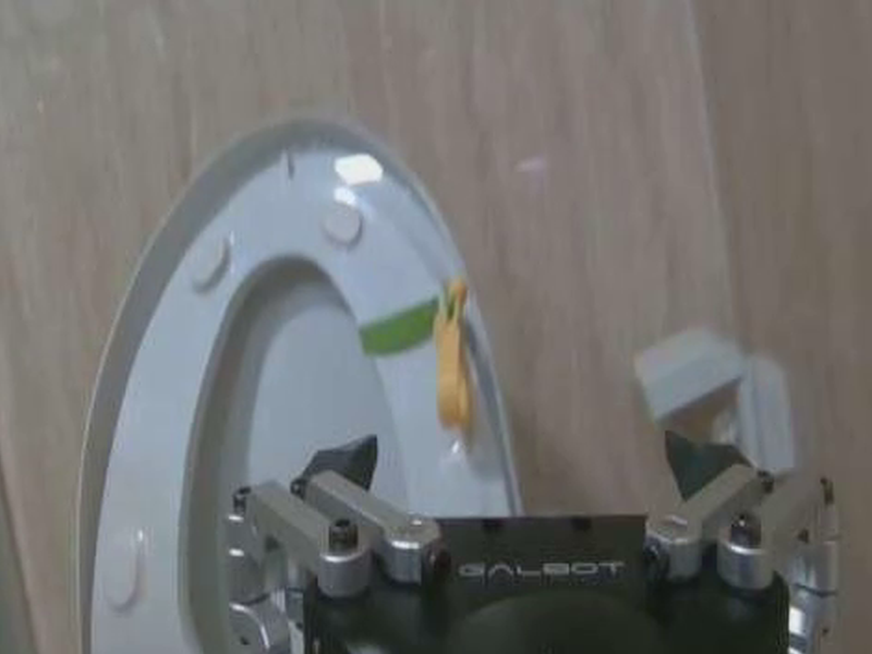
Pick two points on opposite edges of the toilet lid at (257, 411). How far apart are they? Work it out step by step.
Actual size ≈ 36.8 cm
Opposite edges: (91, 411), (501, 411)
Apparent size = 501 - 91 = 410 px
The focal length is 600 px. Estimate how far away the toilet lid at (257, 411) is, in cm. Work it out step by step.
Depth = focal length * actual size / apparent size = 600 * 36.8 / 410 = 53.9 cm
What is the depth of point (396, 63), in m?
0.827
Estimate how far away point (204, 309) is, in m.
0.547
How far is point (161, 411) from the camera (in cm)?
52.8
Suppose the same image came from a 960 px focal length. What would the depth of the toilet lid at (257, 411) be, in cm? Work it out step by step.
Depth = focal length * actual size / apparent size = 960 * 36.8 / 410 = 86.2 cm
